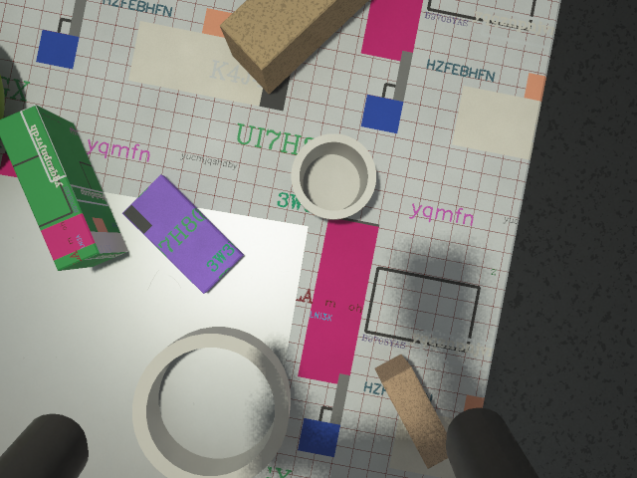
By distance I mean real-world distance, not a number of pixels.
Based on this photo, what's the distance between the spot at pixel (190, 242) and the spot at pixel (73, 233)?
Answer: 2.6 in
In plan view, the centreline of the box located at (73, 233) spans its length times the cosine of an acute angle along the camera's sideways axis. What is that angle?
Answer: 67°
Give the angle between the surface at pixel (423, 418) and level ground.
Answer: 0°
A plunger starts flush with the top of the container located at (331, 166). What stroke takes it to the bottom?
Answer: 1.3 in
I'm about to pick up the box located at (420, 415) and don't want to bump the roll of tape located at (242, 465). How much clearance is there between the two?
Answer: 2.2 in
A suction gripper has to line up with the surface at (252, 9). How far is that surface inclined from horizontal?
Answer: 0°
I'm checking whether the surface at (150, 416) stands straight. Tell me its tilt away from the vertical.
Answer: 1°
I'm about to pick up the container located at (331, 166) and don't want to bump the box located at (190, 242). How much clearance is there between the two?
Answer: 1.9 in
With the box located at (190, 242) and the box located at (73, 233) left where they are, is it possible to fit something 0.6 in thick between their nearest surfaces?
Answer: No
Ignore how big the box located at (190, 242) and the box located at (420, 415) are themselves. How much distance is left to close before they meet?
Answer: 4.4 in
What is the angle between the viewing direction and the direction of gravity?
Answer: 1°
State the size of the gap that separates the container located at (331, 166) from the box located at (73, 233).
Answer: 4.4 in
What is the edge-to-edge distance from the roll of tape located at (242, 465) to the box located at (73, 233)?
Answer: 2.5 in
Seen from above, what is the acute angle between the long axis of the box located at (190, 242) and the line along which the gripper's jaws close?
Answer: 45°
